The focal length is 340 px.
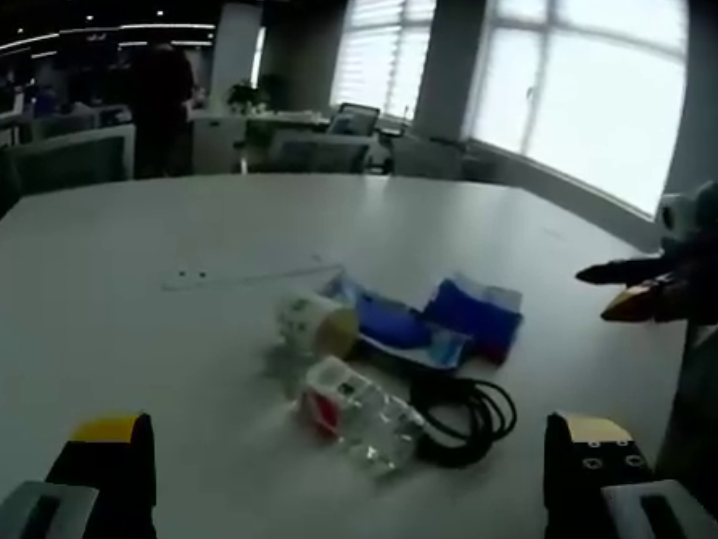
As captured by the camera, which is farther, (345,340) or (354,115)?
(354,115)

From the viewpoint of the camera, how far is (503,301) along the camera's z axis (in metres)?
0.47

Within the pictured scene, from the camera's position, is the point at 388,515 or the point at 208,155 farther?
the point at 208,155

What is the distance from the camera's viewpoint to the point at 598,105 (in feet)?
5.48

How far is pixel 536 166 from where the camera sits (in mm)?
2149

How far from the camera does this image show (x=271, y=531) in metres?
0.20

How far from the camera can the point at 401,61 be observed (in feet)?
10.36

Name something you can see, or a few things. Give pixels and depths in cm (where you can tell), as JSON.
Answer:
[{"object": "white table", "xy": [108, 301], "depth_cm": 38.5}, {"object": "person", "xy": [161, 90], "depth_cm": 191.1}, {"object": "thin pale strip", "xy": [245, 275], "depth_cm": 49.8}, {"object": "coiled black cable", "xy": [464, 414]}, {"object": "blue-white soft pack", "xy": [477, 316], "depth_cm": 44.8}]

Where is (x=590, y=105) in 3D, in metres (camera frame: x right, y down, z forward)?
(1.557, -1.095, 1.721)

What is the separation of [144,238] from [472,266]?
0.63 metres

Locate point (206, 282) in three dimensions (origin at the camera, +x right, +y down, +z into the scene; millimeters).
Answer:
(-222, 20, 466)

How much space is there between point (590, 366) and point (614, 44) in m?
2.33

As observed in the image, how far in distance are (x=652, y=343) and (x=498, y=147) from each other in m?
2.36

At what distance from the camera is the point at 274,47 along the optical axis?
4.94m

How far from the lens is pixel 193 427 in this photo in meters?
0.27

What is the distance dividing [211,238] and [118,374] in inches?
13.38

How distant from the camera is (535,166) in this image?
7.082ft

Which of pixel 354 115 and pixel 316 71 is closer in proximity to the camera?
pixel 354 115
